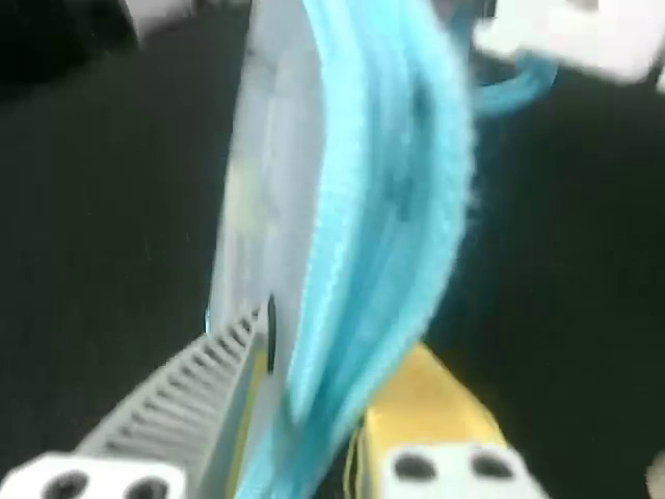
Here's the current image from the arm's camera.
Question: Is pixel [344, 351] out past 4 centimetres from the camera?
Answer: yes

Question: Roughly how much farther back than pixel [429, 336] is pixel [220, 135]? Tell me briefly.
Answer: by 13.3 centimetres

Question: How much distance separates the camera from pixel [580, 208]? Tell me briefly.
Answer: Estimated at 31.9 centimetres.

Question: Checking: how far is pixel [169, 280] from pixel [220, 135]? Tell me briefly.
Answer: It's about 14.7 centimetres.

